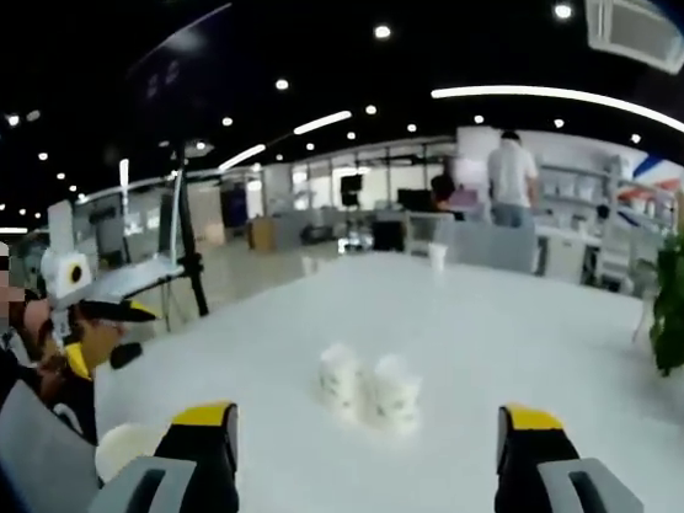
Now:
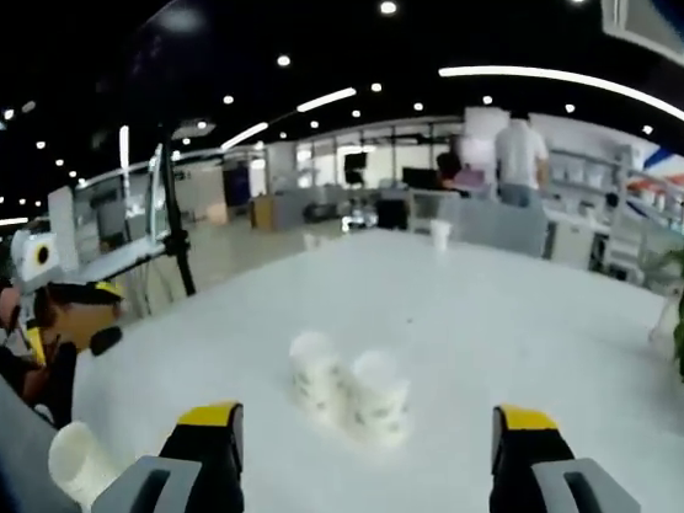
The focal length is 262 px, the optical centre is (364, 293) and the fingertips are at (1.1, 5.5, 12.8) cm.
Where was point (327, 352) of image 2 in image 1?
[352, 357]
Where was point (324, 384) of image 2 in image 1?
[349, 384]
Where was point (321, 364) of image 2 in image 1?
[347, 368]
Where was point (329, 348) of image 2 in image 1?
[352, 355]
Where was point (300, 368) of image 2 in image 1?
[330, 371]
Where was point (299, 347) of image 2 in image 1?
[329, 355]
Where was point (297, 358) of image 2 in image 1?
[327, 363]
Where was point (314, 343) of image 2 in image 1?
[341, 352]
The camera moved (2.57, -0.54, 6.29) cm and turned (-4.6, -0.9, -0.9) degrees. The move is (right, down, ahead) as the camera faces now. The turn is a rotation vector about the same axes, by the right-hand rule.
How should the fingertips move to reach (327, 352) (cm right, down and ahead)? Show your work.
In image 1: (352, 357)
Lens distortion: small
Without the rotation = (352, 357) rotated by (4.6, 0.9, 0.9) degrees = (355, 335)
Parallax in x = 355 - 327 = 28 px
Pixels from centre = 355 - 364 = -9 px
Depth = (focal length * move right - pixels from centre * move ahead) / parallax = (262 * 2.57 - (-9) * 6.29) / 28 = (673.34 - (-56.61)) / 28 = 729.95 / 28 = 26.1 cm
Right of the camera = (x - centre x) * depth / focal length = (327 - 364) * 26.1 / 262 = -3.7 cm
Down from the camera = (y - centre y) * depth / focal length = (352 - 293) * 26.1 / 262 = 5.9 cm
From the fingertips = (right, down, depth) - fingertips = (-3.7, 5.9, 26.1) - (1.1, 5.5, 12.8) = (-4.8, 0.4, 13.3) cm
Between the fingers? no
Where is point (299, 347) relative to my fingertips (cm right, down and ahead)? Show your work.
In image 1: (329, 355)
Lens distortion: small
Without the rotation = (329, 355) rotated by (4.6, 0.9, 0.9) degrees = (333, 333)
Parallax in x = 333 - 299 = 34 px
Pixels from centre = 333 - 364 = -31 px
Depth = (focal length * move right - pixels from centre * move ahead) / parallax = (262 * 2.57 - (-31) * 6.29) / 34 = (673.34 - (-194.99)) / 34 = 868.33 / 34 = 25.5 cm
Right of the camera ~ -6.6 cm
Down from the camera ~ 5.5 cm
From the fingertips = (right, down, depth) - fingertips = (-6.6, 5.5, 25.5) - (1.1, 5.5, 12.8) = (-7.7, 0.0, 12.7) cm
Between the fingers? no
